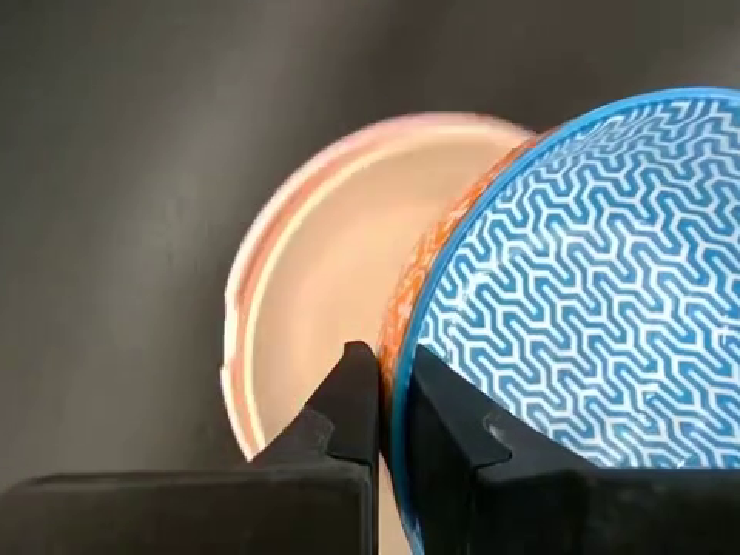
> Tell me: the sky-blue patterned bowl seen at (617, 293) or pixel (198, 153), which is nearer the camera?
the sky-blue patterned bowl seen at (617, 293)
> Tell me: pixel (558, 326) or pixel (480, 79), which is nearer the camera?
pixel (558, 326)
> Tell me: pixel (546, 232) or pixel (270, 57), which is nearer the camera?
pixel (546, 232)
> Tell me: pixel (33, 265) or pixel (612, 319), which is nearer the camera?
pixel (612, 319)
> In three-dimensional space, how far apart are the sky-blue patterned bowl seen at (617, 293) and pixel (198, 153), in inches?
8.9 in
> Report the point-to-point distance between pixel (33, 265) and pixel (270, 57). Answer in inches.
6.9 in
